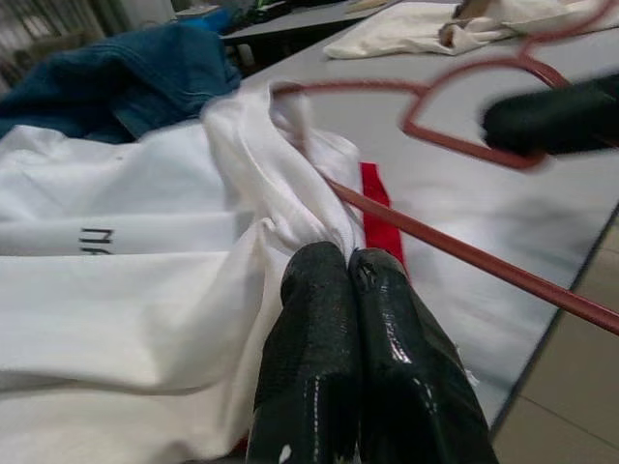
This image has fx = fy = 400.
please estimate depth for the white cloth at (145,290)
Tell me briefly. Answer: It's roughly 14.5 cm from the lens.
